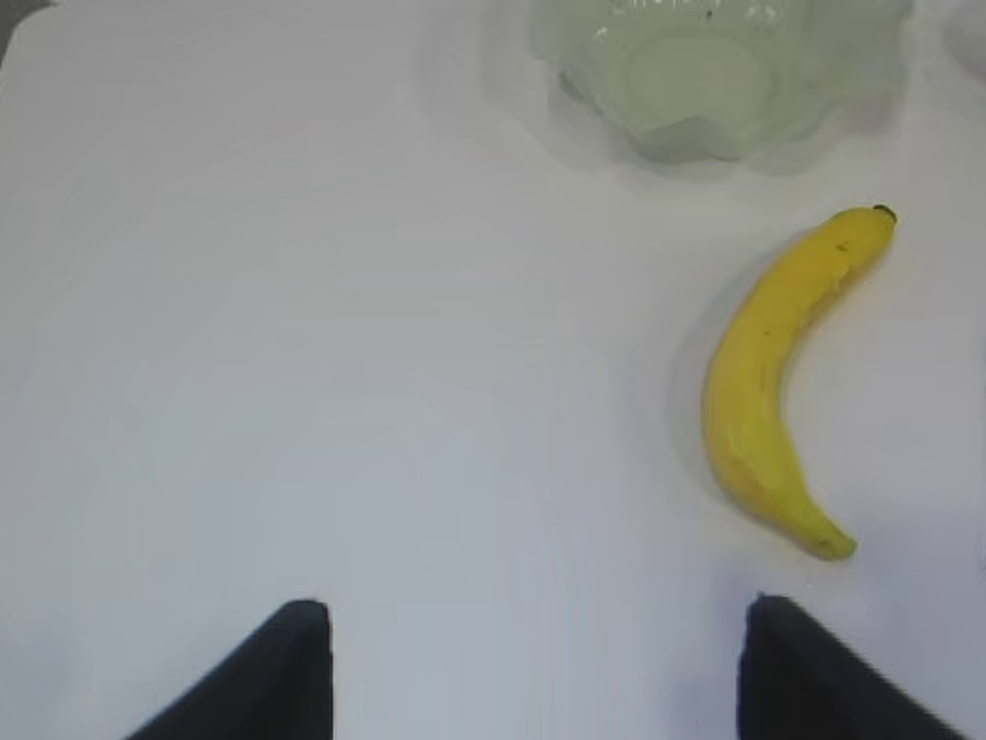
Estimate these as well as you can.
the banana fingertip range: 29.9 cm.
